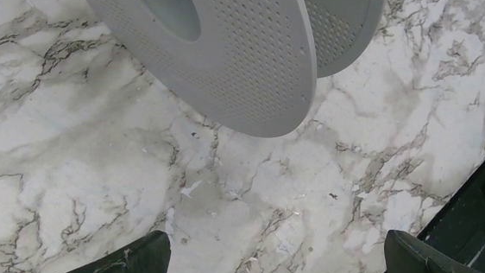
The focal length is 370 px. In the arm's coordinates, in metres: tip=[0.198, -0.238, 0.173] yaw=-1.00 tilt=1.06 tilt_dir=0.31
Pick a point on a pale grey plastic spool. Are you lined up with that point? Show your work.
Pale grey plastic spool: pixel (218, 35)
Where the gripper would land if lowered vertically: (200, 239)
Error right in the picture ~ -0.019 m (as if seen from straight overhead; perspective puts the point's pixel right of the landing spot)
Error up in the picture ~ 0.101 m
Picture right, in the arm's axes = (cos(yaw), sin(yaw)) = (cos(-1.00), sin(-1.00)) = (0.540, -0.841)
Picture up, in the arm's axes = (-sin(yaw), cos(yaw)) = (0.841, 0.540)
Move = error right * picture right + error up * picture up = -0.019 * (0.540, -0.841) + 0.101 * (0.841, 0.540) = (0.075, 0.071) m
New position = tip + move = (0.198, -0.238) + (0.075, 0.071) = (0.273, -0.167) m
Length of the move = sqrt(0.075**2 + 0.071**2) = 0.103 m
Lined up (within 0.02 m)? 0.103 >= 0.02, so no
